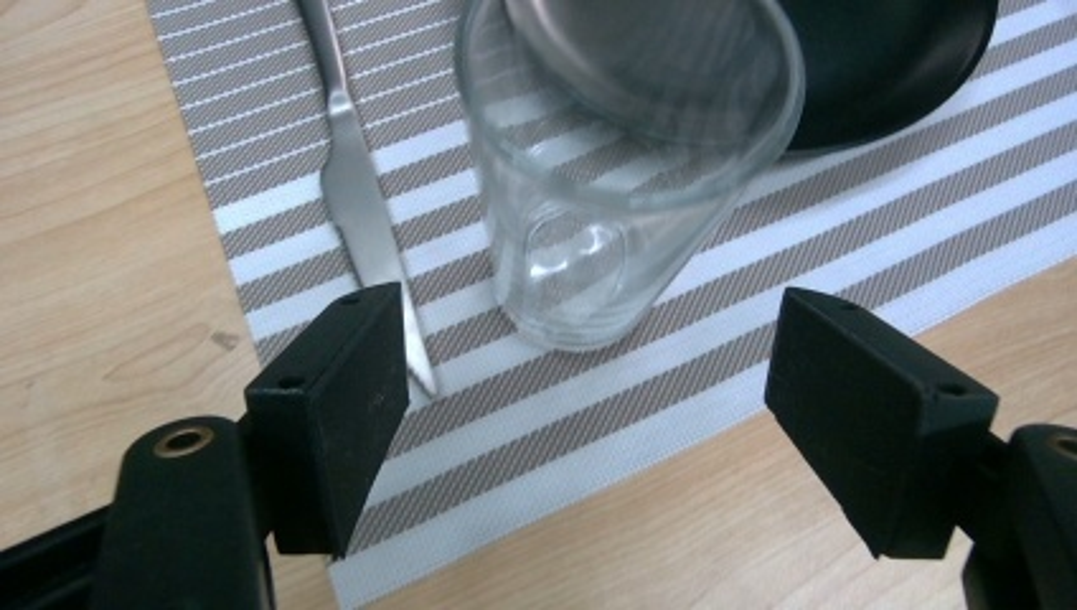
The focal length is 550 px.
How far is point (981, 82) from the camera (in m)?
0.233
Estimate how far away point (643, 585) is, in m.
0.172
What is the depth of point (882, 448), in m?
0.075
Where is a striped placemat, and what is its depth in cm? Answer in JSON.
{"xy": [908, 222], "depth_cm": 21.2}
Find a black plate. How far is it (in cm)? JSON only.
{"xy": [892, 52], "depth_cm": 21.8}
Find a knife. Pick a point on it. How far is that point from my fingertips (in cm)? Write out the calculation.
Where the fingertips would meet: at (585, 342), depth ≈ 11.4 cm
Knife: at (354, 196), depth ≈ 20.7 cm
Ahead = object depth - fingertip depth = 20.7 - 11.4 = 9.3 cm
Right of the fingertips ≈ -7.9 cm
Down from the fingertips ≈ -4.8 cm
Straight-line distance = √(ahead² + right² + down²) = √(9.3² + (-7.9)² + (-4.8)²) = 13.1 cm
